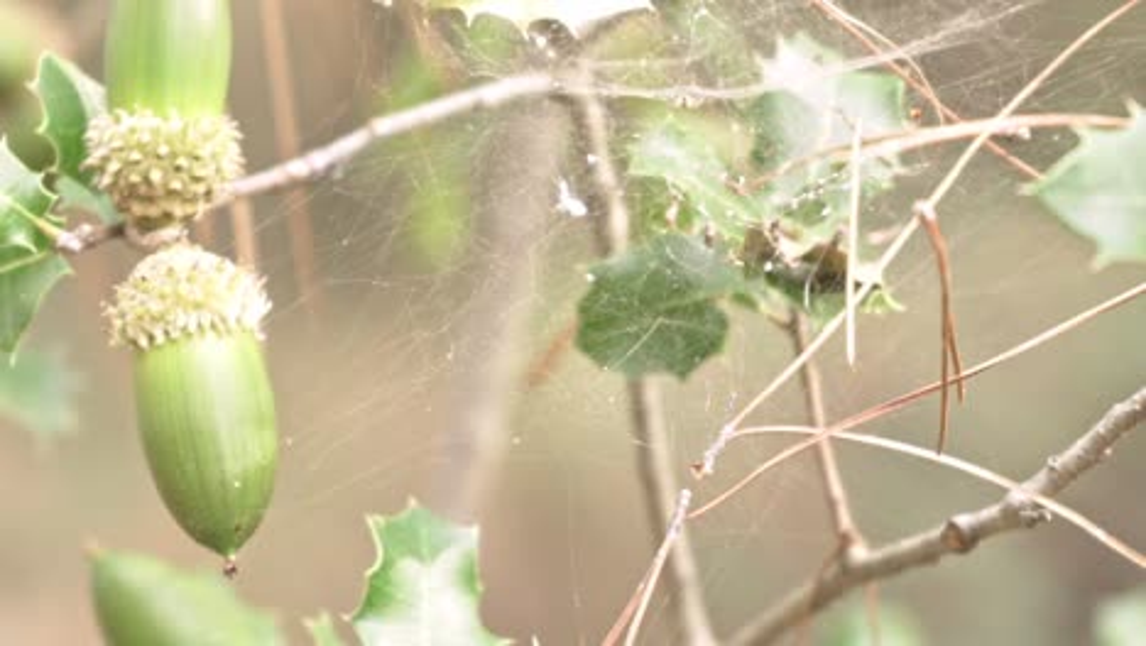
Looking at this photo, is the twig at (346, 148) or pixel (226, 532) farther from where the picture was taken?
twig at (346, 148)
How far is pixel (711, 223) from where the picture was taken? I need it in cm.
24.9
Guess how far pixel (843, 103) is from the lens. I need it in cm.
25.9
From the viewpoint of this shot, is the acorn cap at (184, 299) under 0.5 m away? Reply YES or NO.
YES
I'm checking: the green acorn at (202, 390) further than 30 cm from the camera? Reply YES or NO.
NO
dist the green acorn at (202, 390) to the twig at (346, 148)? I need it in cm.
4.6
